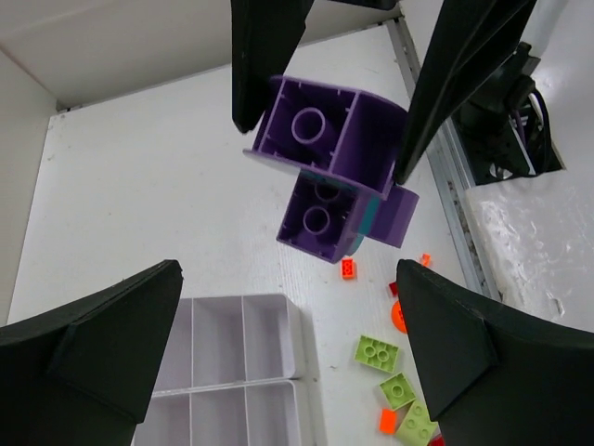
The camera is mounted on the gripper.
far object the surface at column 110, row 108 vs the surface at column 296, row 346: The surface at column 110, row 108.
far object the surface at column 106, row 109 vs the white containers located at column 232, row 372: The surface at column 106, row 109.
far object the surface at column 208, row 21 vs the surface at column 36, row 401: The surface at column 208, row 21.
